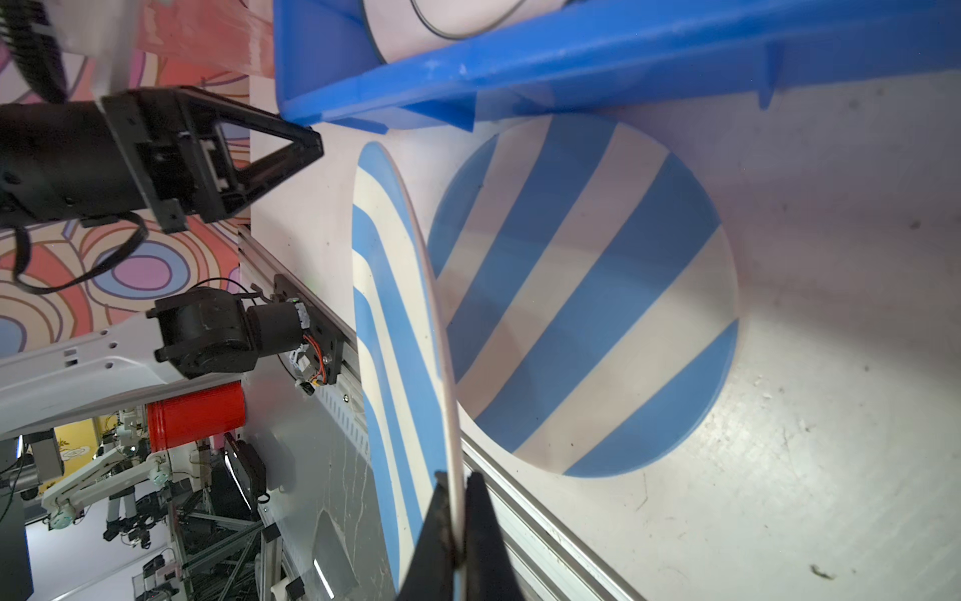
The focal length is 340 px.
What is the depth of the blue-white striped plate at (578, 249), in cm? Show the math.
Actual size ≈ 18.9 cm
Edge pixels: (550, 116), (625, 471)
Size in the image = √((625 - 550)² + (471 - 116)²) = 363 px
Distance = focal length × actual size / size in the image = 340 × 18.9 / 363 = 17.7 cm
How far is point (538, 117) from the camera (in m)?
0.20
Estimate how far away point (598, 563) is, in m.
0.21
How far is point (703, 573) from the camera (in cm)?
16.9
